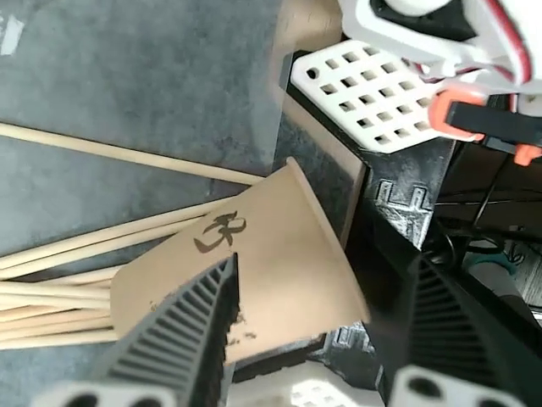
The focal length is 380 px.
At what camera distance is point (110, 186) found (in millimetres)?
178

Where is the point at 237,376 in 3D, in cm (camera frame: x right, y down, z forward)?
(-1.5, 8.6, 19.0)

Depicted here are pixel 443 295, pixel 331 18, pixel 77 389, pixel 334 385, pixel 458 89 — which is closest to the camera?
pixel 77 389

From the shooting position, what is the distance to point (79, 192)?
0.590ft

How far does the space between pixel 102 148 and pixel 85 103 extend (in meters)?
0.022

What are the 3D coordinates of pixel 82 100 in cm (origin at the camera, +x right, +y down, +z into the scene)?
(-8.3, -4.6, 17.2)

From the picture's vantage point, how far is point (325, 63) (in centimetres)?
14.2

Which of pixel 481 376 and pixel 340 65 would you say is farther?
pixel 340 65

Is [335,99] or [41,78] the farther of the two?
[41,78]

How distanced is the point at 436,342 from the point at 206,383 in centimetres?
5.3

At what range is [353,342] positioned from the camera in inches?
7.22

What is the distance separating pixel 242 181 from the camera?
17.3 cm

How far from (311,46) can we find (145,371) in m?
0.134

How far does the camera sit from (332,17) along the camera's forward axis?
0.154 m

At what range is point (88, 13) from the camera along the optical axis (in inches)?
6.28

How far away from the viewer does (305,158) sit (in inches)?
6.73

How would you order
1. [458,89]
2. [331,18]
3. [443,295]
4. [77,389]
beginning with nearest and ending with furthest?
[77,389], [443,295], [458,89], [331,18]

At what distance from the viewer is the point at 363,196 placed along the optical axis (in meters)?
0.167

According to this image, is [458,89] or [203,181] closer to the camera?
[458,89]

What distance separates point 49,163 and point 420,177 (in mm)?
165

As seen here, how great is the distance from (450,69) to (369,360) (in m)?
0.137

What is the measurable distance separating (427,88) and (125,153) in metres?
0.126

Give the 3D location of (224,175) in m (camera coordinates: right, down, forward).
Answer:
(-0.019, -0.013, 0.172)
